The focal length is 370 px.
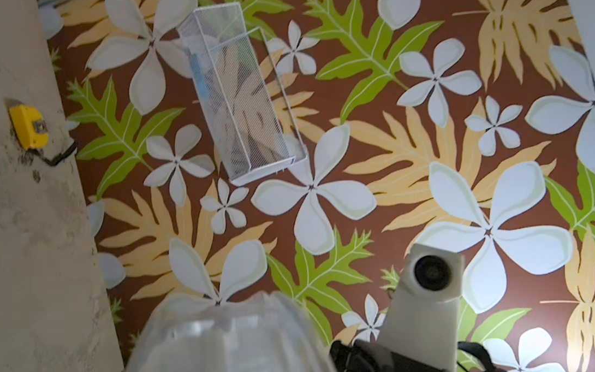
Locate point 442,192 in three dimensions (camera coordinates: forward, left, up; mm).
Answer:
(741, -251, -13)

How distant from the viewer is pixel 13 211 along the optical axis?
403mm

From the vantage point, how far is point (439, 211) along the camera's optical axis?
739mm

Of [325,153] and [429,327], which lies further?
[325,153]

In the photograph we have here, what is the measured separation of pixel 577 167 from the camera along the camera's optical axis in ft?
2.53

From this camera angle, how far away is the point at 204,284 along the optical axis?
0.69 metres

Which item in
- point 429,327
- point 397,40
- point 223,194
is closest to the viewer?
point 429,327

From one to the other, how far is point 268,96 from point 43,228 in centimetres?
45.2

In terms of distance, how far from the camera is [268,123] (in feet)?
2.35

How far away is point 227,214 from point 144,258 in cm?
18.8

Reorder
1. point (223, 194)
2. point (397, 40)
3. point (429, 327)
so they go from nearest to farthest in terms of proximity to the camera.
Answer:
1. point (429, 327)
2. point (223, 194)
3. point (397, 40)

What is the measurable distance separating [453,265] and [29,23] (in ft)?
2.35

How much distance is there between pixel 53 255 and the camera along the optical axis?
46.8 cm

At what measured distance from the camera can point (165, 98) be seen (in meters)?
0.71

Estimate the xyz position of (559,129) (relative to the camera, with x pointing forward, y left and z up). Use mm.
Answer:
(773, -447, 92)

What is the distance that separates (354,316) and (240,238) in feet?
0.82

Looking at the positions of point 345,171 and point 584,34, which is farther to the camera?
point 584,34

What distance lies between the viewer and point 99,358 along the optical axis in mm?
526

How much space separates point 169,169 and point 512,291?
661mm

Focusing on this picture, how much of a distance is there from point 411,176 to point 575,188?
0.905 ft

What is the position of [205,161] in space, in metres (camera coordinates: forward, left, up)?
(0.706, 0.185, 0.045)

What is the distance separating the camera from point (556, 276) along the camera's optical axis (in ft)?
2.48
